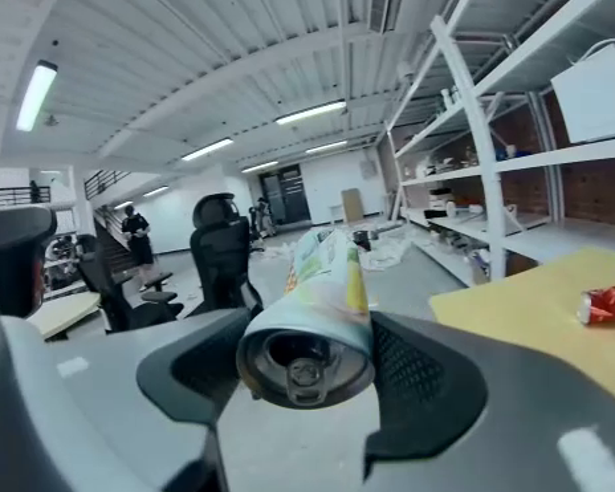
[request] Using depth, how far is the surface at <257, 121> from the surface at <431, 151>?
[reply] Best guess: 3.15 m.
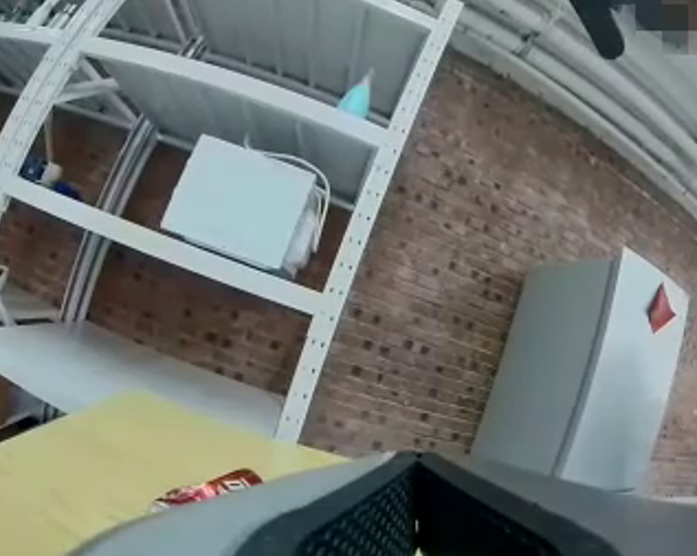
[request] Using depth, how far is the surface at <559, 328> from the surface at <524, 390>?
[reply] Best guess: 0.29 m.
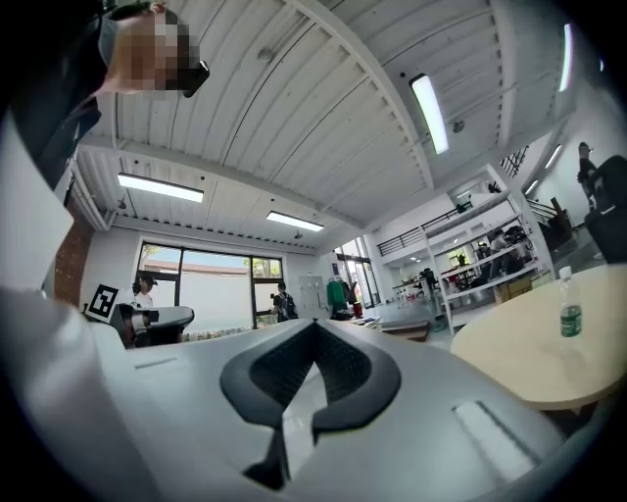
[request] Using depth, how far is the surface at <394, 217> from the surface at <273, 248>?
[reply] Best guess: 3.09 m.
